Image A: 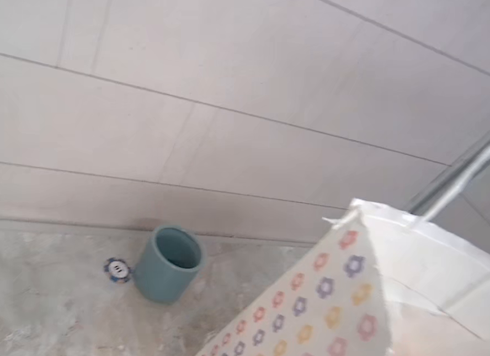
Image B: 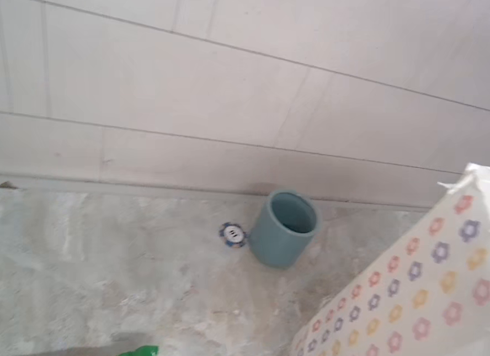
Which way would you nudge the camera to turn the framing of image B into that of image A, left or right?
right
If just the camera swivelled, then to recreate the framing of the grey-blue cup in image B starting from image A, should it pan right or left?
left
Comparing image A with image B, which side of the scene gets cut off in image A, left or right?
left
